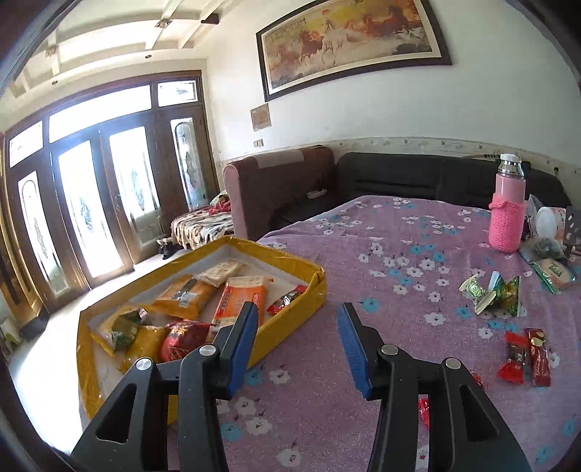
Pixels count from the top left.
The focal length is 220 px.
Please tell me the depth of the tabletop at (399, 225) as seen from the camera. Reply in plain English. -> In camera coordinates, the tabletop at (399, 225) has a depth of 0.48 metres.
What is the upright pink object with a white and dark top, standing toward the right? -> It is a pink bottle or flask.
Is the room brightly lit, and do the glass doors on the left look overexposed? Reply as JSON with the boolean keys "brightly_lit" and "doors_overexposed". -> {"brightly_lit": true, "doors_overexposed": true}
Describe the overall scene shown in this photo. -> Black gripper fingers reach over a purple floral surface in a bright room, with a yellow-sided container of packaged items on the left and more small packets scattered on the right. Behind it are a dark sofa, a white wall with a large framed picture, and wood-framed glass doors.
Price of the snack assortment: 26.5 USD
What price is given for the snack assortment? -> 26.5 USD
